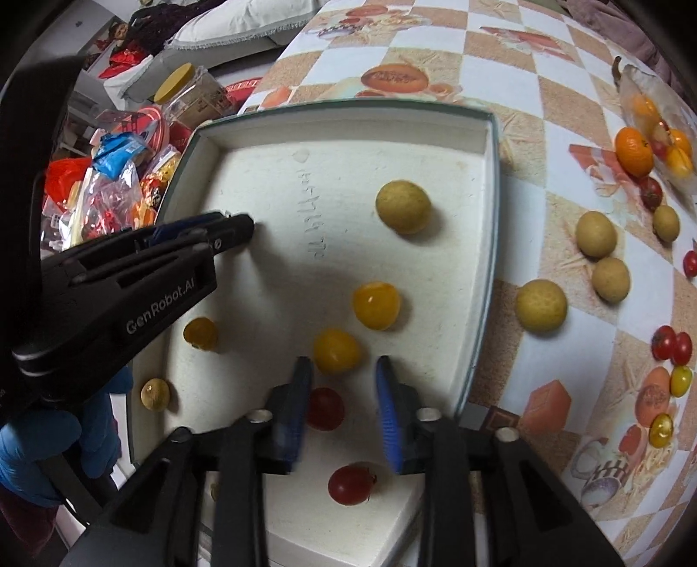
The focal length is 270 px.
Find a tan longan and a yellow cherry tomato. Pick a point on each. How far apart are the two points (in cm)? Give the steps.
Tan longan: at (403, 206), depth ≈ 11.2 cm
Yellow cherry tomato: at (336, 351), depth ≈ 11.6 cm
Gap across the image ≈ 7.0 cm
Depth gap = 11.6 − 11.2 = 0.4 cm
Straight-line distance = √(gap across the image² + depth gap²) = √(7.0² + 0.4²) = 7.0 cm
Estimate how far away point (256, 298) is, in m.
0.153
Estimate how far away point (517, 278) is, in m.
0.115
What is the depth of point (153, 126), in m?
0.484
